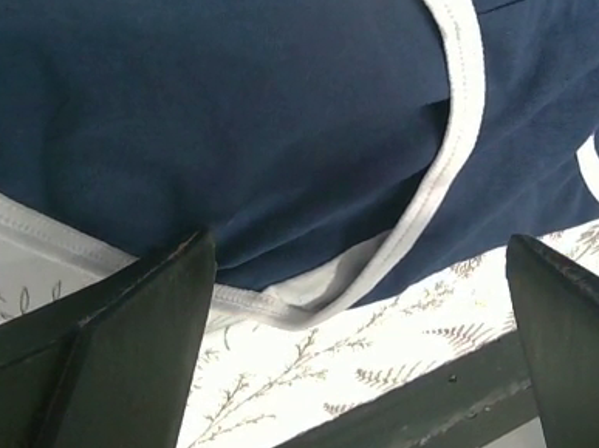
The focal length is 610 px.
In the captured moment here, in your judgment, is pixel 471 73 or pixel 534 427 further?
pixel 534 427

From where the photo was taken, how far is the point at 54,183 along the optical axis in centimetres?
12.4

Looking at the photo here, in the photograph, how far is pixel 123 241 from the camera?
14.0 cm

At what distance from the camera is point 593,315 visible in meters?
0.091

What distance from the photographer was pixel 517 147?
0.168m

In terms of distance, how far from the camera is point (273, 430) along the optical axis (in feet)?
0.774

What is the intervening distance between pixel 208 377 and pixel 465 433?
191mm

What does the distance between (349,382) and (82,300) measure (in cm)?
15.1

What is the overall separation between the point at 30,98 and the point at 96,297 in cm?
3.7

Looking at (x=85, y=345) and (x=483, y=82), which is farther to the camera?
(x=483, y=82)

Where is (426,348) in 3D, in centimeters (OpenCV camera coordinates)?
(5.1, 5.0, 24.5)

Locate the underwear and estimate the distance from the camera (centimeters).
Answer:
(189, 74), 11.7 centimeters

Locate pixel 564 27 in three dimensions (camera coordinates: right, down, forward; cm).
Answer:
(6.7, -5.0, 14.4)

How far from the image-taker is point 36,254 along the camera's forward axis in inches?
5.27

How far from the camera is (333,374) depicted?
22.7 cm

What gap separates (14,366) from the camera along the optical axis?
7.2 cm

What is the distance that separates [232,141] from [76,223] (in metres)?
0.037

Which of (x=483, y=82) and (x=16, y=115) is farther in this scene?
(x=483, y=82)
